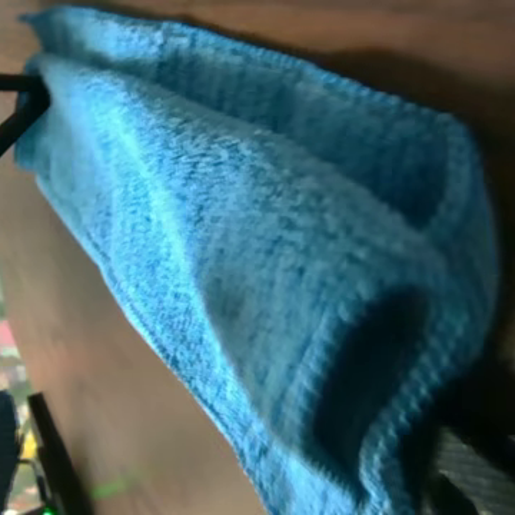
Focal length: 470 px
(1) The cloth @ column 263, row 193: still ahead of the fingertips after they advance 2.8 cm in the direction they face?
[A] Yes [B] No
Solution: [B]
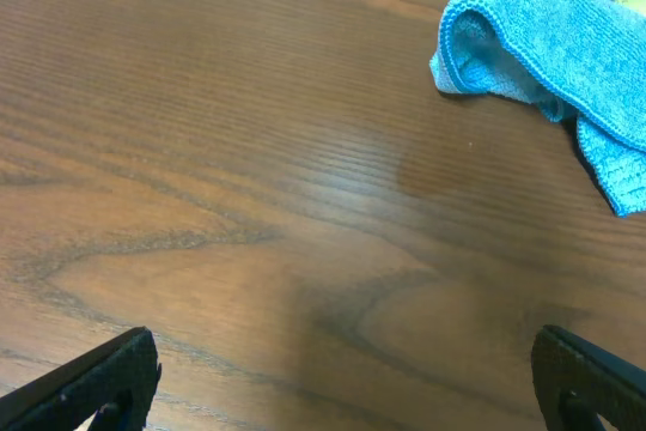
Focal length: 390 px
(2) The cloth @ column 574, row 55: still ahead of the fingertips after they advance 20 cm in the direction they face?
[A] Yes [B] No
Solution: [B]
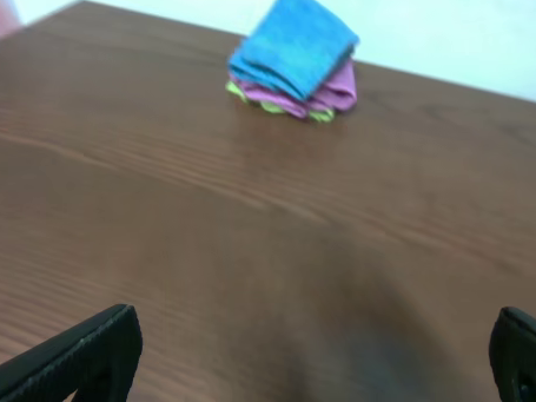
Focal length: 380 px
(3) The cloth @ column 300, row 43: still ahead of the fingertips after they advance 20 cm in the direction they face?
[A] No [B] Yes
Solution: [B]
